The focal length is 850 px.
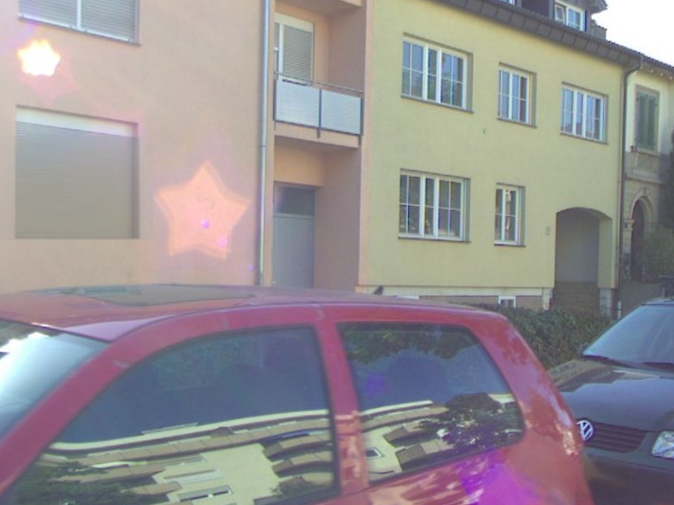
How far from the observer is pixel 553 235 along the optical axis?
77.5ft

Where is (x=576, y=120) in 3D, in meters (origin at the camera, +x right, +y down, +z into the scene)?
(6.72, -3.59, 24.72)

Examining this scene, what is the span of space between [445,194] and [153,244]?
8.43 meters

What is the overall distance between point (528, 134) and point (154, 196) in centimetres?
1159

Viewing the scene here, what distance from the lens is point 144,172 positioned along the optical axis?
14.7 meters

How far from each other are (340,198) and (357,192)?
510 millimetres

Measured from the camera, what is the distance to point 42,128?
1359 cm

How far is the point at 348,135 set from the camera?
18.3 meters

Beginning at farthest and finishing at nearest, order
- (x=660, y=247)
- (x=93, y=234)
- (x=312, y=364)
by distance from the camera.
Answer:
(x=660, y=247)
(x=93, y=234)
(x=312, y=364)

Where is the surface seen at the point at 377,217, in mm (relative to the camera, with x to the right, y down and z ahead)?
(856, -736, 18771)

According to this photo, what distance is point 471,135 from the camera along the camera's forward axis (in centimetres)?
2109

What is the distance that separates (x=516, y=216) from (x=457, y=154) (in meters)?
3.29

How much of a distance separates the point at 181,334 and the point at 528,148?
21525 mm

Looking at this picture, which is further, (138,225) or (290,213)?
(290,213)

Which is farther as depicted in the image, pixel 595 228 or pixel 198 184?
pixel 595 228

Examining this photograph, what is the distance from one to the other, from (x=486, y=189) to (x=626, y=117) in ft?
24.0

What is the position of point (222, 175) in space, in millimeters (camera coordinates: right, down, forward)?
(-2159, -1384, 15905)

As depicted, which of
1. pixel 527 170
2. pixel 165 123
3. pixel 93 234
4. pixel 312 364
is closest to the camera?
pixel 312 364

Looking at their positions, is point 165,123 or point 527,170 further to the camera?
point 527,170

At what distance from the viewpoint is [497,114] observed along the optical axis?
71.7 ft

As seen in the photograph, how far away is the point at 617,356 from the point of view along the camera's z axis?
5680 mm

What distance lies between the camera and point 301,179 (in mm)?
18819

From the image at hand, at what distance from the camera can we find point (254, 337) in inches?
93.1
